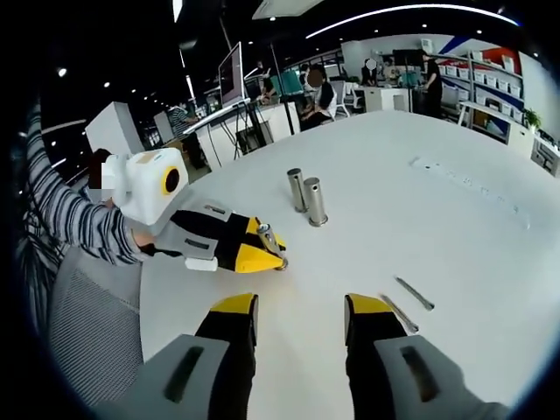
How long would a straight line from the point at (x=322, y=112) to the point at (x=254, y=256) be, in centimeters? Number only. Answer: 247.3
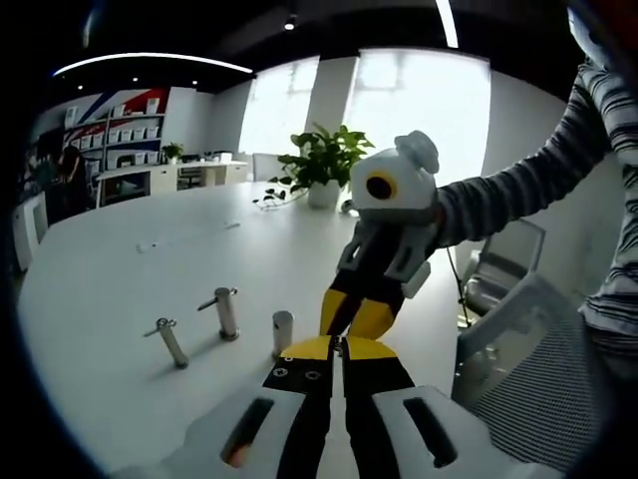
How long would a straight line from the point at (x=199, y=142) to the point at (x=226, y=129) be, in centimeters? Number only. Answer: 90.7
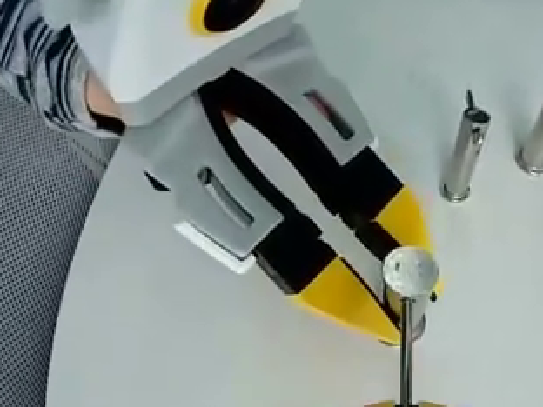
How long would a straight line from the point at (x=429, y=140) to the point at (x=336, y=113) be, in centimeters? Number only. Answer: 11.4
